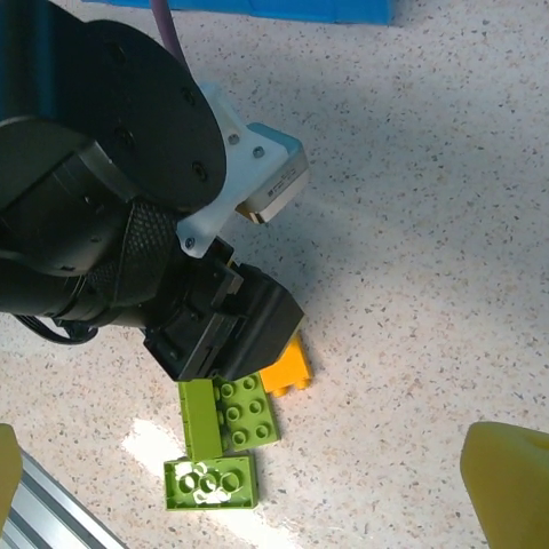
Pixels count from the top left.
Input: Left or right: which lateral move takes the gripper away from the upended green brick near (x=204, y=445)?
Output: right
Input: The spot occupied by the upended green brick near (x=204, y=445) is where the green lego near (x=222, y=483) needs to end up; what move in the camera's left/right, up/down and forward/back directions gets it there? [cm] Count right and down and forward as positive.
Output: [-1.1, -2.9, -1.0]
